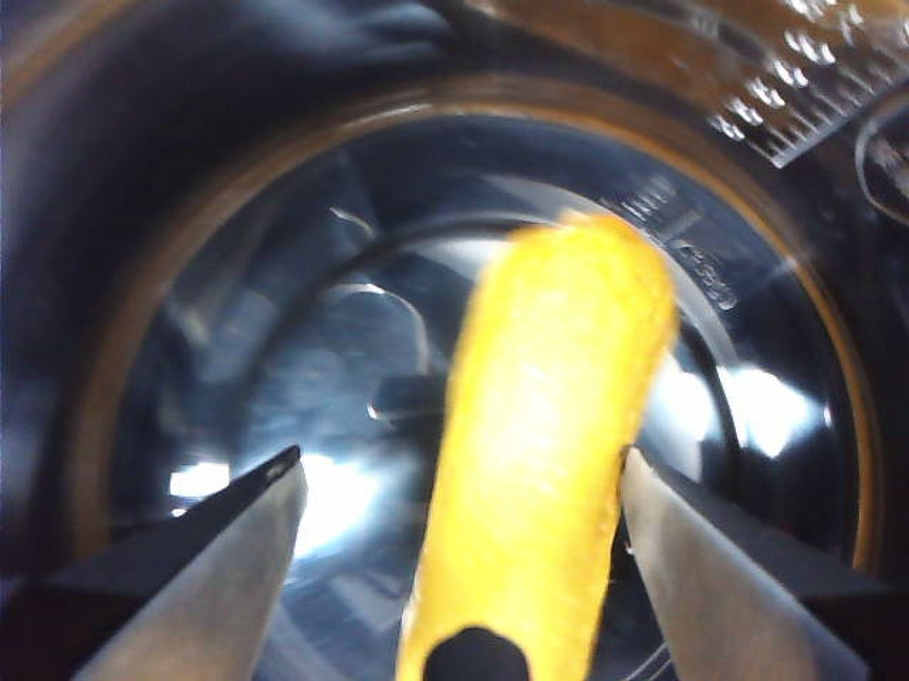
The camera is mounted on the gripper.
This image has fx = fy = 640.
| range to the yellow corn | 11.9 cm |
| lateral correction for the yellow corn | 1.6 cm to the right |
